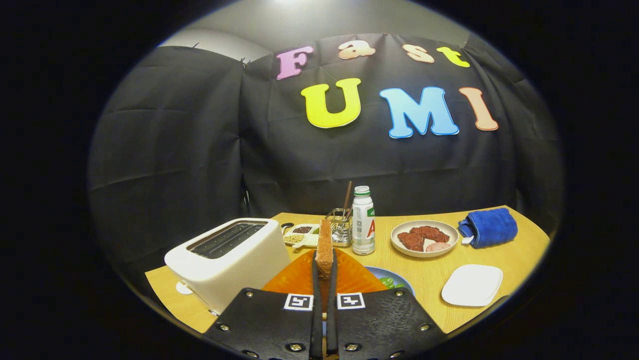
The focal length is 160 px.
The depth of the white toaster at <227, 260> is 154 mm.
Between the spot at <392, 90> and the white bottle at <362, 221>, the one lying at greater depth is the spot at <392, 90>.
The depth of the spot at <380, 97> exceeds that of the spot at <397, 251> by 271 mm.
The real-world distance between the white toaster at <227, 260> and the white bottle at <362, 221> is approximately 315 mm.
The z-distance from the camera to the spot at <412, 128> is 635 mm.
